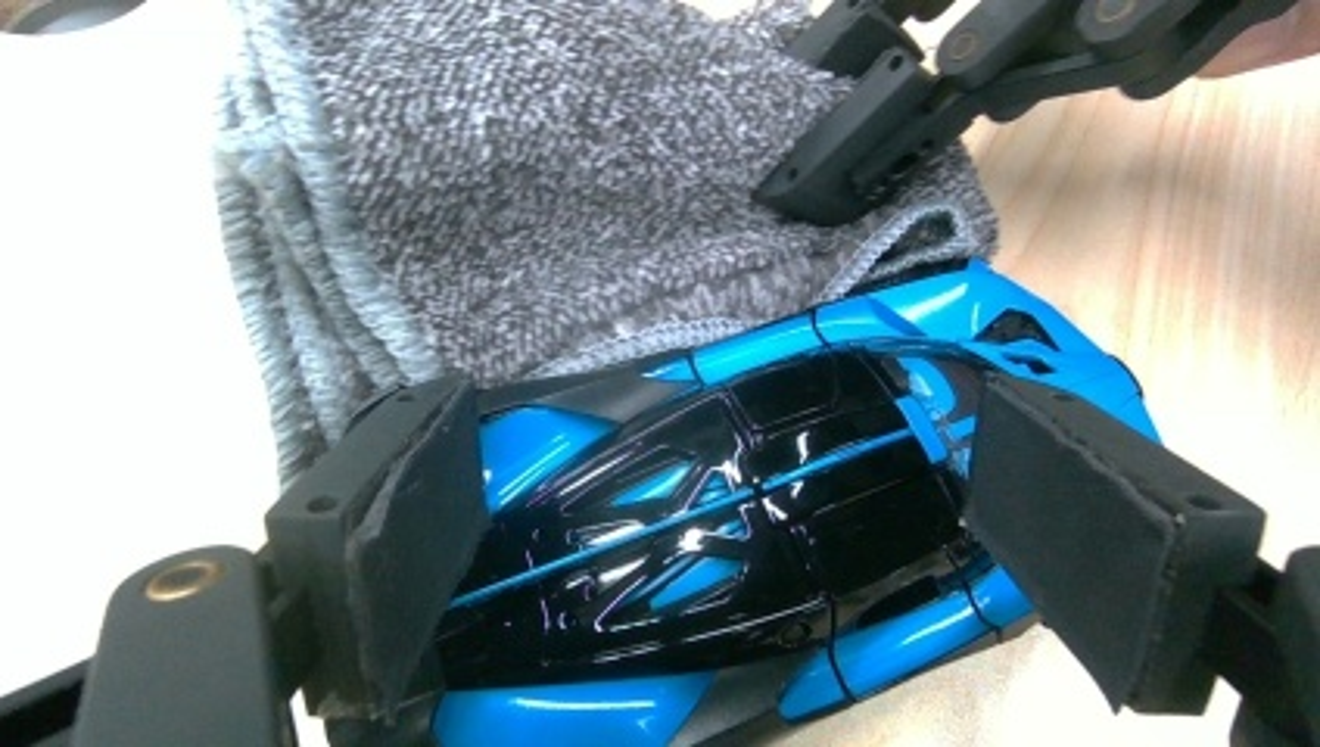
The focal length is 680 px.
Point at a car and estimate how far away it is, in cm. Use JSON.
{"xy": [730, 571], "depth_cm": 9.4}
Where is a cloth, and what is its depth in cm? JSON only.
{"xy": [496, 157], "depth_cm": 11.8}
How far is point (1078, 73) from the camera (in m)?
0.106
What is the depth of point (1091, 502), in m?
0.071
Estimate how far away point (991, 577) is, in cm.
9.7
